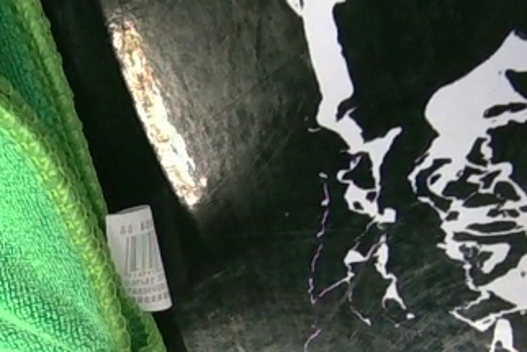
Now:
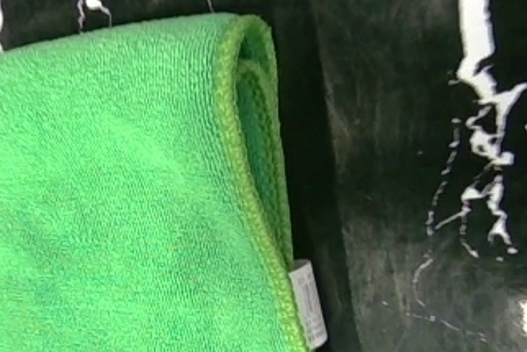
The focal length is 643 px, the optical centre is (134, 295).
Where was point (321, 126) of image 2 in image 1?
[165, 190]
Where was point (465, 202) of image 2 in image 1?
[349, 266]
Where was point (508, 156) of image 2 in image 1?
[390, 213]
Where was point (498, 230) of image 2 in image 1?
[391, 294]
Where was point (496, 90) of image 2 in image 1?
[365, 138]
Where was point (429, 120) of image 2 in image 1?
[292, 176]
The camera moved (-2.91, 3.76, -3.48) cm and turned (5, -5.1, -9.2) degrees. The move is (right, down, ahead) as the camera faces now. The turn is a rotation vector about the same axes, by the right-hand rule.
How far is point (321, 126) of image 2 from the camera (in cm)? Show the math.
In image 1: (165, 190)
Lens distortion: small
With the camera's turn undone = (165, 190) rotated by (-5, 5.1, 9.2) degrees = (234, 257)
Parallax in y = 257 - 126 = 131 px
Pixels from centre = 257 - 295 = -38 px
Depth = (focal length * move down - pixels from centre * move ahead) / parallax = (643 * 3.76 - (-38) * (-3.48)) / 131 = (2417.68 - 132.24) / 131 = 2285.44 / 131 = 17.4 cm
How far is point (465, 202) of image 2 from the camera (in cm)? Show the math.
In image 1: (349, 266)
Lens distortion: small
With the camera's turn undone = (349, 266) rotated by (-5, 5.1, 9.2) degrees = (413, 363)
Parallax in y = 363 - 202 = 161 px
Pixels from centre = 363 - 295 = 68 px
Depth = (focal length * move down - pixels from centre * move ahead) / parallax = (643 * 3.76 - 68 * (-3.48)) / 161 = (2417.68 - (-236.64)) / 161 = 2654.32 / 161 = 16.5 cm
